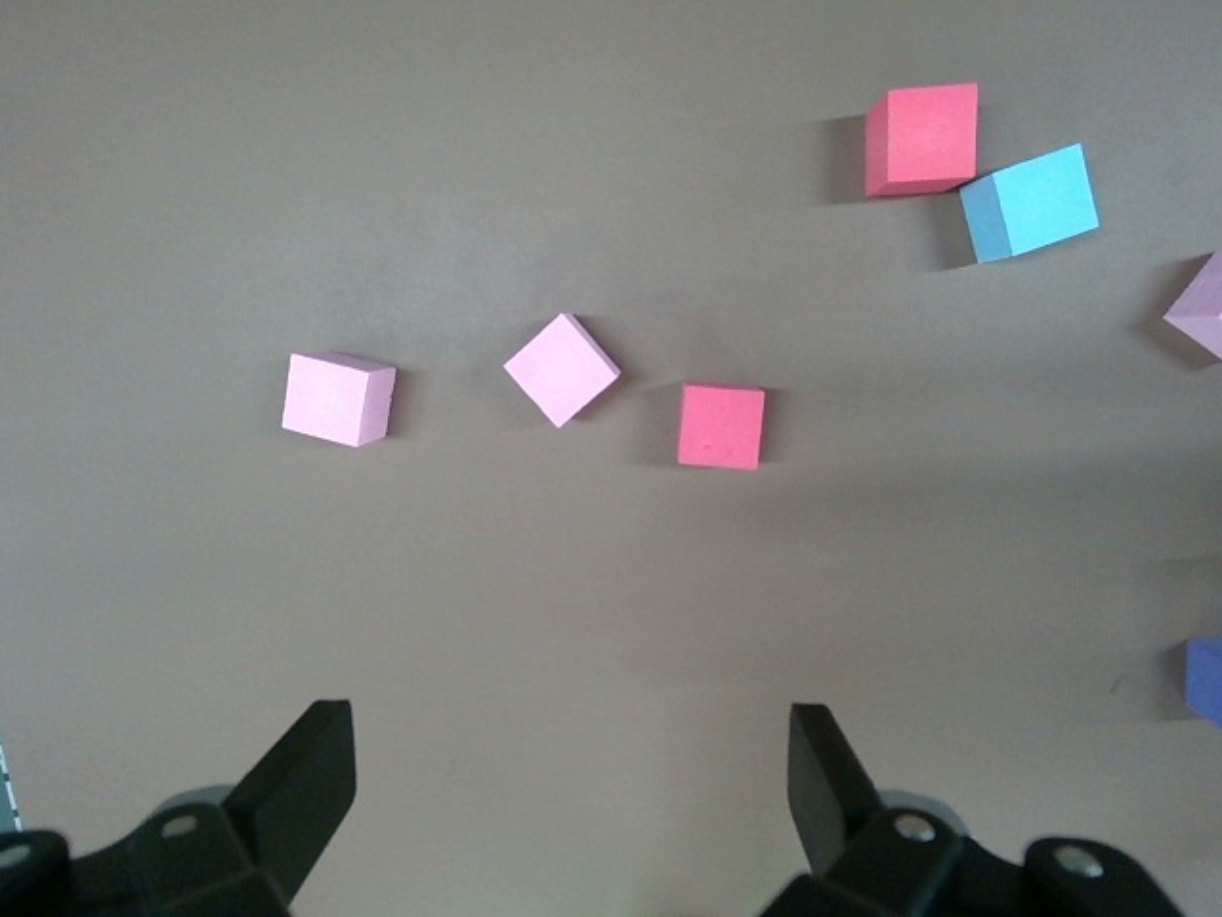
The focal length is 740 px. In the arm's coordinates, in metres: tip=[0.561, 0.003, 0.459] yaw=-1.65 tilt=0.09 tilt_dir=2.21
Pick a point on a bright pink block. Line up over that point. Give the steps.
Bright pink block: at (722, 419)
Spot straight below the gripper: (642, 459)
Offset right in the picture ≈ 0.063 m
Offset up in the picture ≈ 0.038 m
Picture right, in the arm's axes = (cos(yaw), sin(yaw)) = (cos(-1.65), sin(-1.65)) = (-0.079, -0.997)
Picture up, in the arm's axes = (-sin(yaw), cos(yaw)) = (0.997, -0.079)
Move = offset right × picture right + offset up × picture up = 0.063 × (-0.079, -0.997) + 0.038 × (0.997, -0.079) = (0.033, -0.066) m
Goal = tip + move = (0.561, 0.003) + (0.033, -0.066) = (0.594, -0.063) m
Distance to move = √(0.033² + (-0.066)²) = 0.074 m
Lined up before moving (within 0.02 m)? 0.074 ≥ 0.02, so no
